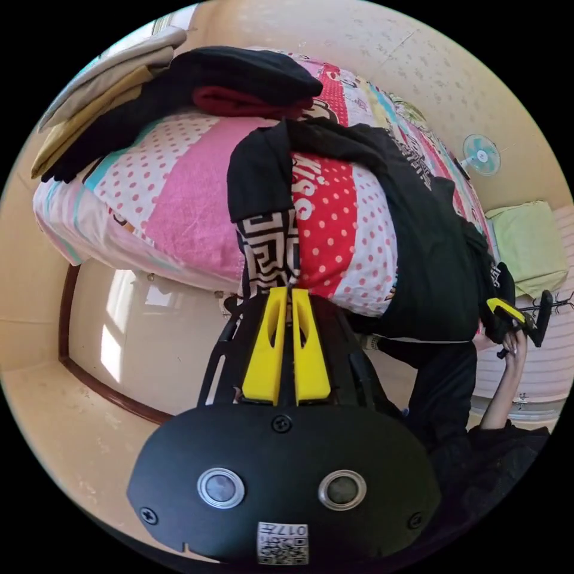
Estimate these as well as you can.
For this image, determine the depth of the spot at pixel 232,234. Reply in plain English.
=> I'd say 0.183 m.
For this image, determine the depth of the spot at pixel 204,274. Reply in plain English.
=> I'd say 0.232 m.
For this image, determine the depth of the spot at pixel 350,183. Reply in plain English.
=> I'd say 0.230 m.
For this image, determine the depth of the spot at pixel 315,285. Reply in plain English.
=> I'd say 0.229 m.
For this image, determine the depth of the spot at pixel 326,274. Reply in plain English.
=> I'd say 0.220 m.
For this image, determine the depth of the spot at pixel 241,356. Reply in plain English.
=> I'd say 0.075 m.
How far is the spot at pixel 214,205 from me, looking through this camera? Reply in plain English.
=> It's roughly 0.173 m from the lens.
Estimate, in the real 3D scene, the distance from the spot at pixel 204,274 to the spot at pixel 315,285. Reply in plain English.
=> Somewhere around 0.163 m.
